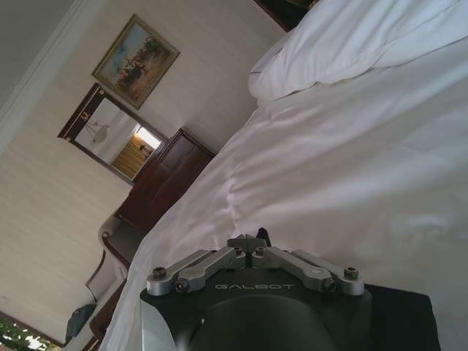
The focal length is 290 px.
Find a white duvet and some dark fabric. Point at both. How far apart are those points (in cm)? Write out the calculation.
White duvet: pixel (349, 167), depth ~ 37.2 cm
Dark fabric: pixel (82, 314), depth ~ 319.9 cm
Difference in the image plane ~ 239.9 cm
Depth difference = 319.9 - 37.2 = 282.7 cm
Total distance = sqrt(difference in the image plane**2 + depth difference**2) = sqrt(239.9**2 + 282.7**2) = 370.8 cm
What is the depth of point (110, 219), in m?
2.93
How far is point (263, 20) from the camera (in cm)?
315.0
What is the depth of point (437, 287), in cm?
19.4
